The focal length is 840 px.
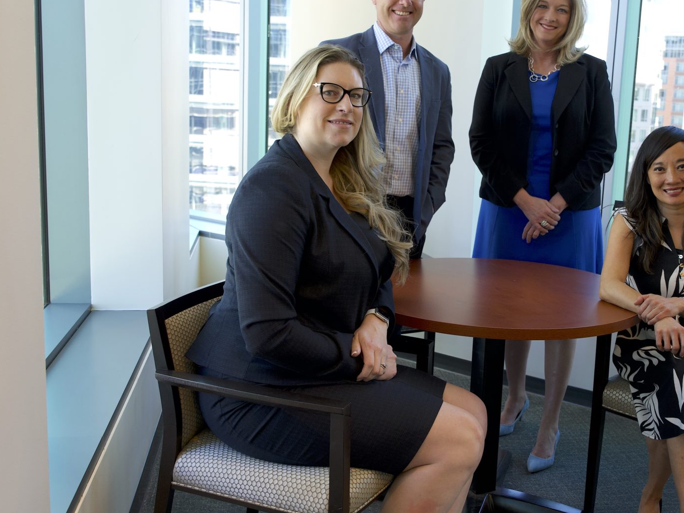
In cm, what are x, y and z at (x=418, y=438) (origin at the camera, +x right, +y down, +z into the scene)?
(19, 44, 205)

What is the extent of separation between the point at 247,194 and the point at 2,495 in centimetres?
87

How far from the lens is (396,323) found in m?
2.31

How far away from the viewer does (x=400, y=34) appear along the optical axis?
3013 millimetres

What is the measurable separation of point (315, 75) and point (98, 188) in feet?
4.88

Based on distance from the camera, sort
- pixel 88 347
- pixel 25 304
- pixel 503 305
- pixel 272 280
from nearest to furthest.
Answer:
pixel 25 304 < pixel 272 280 < pixel 503 305 < pixel 88 347

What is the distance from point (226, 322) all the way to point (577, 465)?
183 cm

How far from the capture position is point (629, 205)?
8.78 ft

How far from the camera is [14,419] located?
1.49m

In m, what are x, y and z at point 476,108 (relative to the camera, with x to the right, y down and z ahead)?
(0.55, -0.60, 3.39)

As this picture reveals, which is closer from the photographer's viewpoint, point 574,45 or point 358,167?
point 358,167

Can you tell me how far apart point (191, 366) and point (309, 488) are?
0.47 m

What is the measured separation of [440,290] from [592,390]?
1499 millimetres

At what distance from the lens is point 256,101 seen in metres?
5.73

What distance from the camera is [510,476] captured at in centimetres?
323

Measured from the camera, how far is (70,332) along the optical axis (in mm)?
3122

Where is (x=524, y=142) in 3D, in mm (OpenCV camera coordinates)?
(727, -453, 3291)

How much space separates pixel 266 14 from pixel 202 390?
160 inches

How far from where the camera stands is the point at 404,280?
2425 mm

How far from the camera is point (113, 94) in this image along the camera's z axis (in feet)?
10.8

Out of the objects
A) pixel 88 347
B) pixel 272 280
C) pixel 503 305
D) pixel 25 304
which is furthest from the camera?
pixel 88 347

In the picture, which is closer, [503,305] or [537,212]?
[503,305]

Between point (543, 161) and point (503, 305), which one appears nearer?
point (503, 305)
